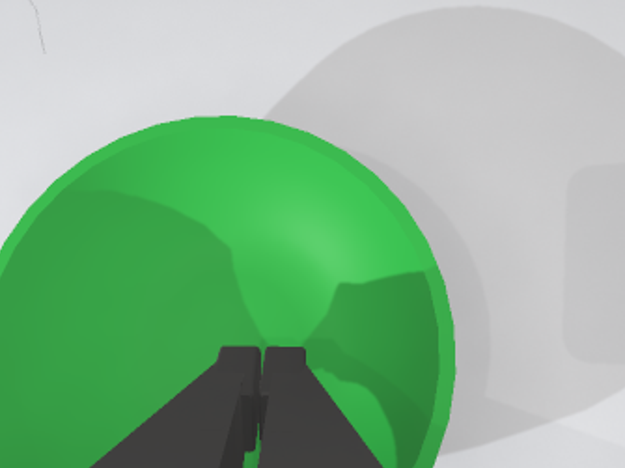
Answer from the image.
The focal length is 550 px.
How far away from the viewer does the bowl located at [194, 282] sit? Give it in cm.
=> 13.5 cm
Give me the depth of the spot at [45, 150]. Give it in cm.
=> 15.4 cm
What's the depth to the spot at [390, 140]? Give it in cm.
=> 14.6 cm
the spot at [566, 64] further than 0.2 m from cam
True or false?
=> false
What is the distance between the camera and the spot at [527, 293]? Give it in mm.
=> 132 mm
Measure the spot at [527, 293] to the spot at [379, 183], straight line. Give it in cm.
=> 4.9 cm
